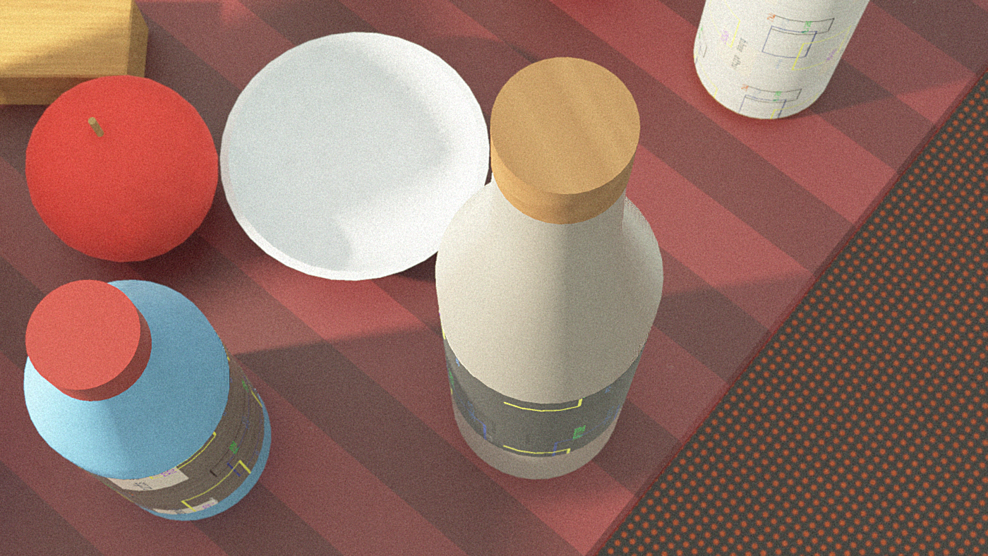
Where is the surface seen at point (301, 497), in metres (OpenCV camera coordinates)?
(-0.067, 0.076, 0.489)

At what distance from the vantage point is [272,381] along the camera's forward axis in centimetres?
50.2

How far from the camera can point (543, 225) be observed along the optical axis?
296 millimetres

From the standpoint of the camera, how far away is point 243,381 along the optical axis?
44.9 centimetres

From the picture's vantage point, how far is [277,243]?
1.631 feet

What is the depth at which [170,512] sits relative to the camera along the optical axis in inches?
18.45

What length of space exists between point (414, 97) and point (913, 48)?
19.4 centimetres

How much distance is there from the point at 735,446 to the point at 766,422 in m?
0.034

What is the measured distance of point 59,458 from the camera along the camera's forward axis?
49.3cm

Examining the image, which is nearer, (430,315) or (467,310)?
(467,310)

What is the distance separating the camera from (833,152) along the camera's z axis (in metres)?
0.529

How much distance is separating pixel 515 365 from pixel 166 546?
188 mm

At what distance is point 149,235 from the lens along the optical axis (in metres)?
0.477

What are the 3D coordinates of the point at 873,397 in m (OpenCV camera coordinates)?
(0.312, 0.099, 1.154)

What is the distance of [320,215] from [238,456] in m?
0.105

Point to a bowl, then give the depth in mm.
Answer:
[353,155], 525 mm
